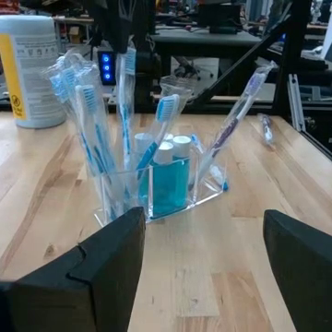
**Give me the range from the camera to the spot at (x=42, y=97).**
Roughly 0.636 meters.

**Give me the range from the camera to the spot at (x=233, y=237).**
Roughly 0.364 meters.

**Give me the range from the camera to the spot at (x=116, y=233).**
Roughly 0.084 meters.

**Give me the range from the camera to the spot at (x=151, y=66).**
Roughly 0.726 meters.

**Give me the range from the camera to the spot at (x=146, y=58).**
Roughly 0.712 meters.

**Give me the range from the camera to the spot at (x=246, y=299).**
Roughly 0.285 meters.

